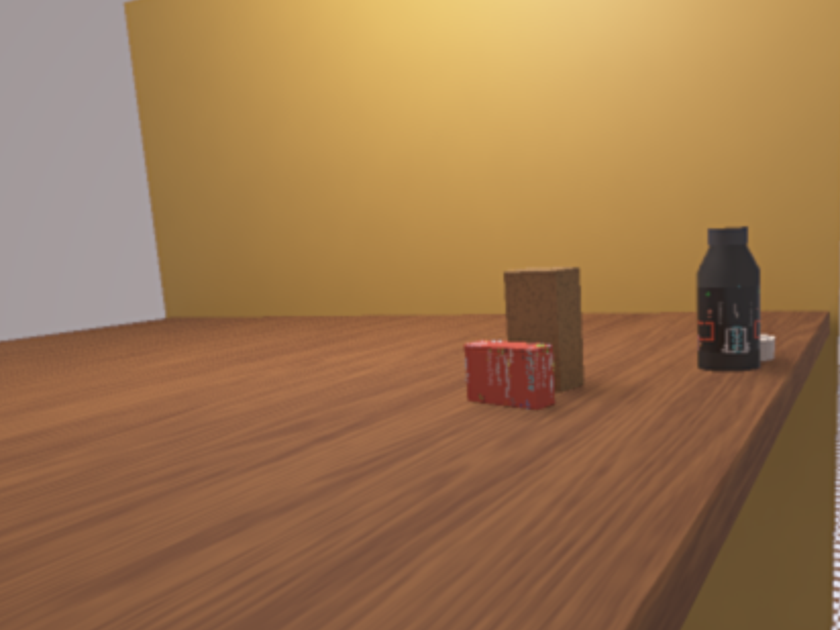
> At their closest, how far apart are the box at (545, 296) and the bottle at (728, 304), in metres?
Around 0.102 metres.
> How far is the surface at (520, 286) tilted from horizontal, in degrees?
Around 90 deg.
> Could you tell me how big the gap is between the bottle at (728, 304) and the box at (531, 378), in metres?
Around 0.154 metres.
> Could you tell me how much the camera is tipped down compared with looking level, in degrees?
Around 5 deg.
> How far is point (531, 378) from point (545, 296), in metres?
Around 0.075 metres.
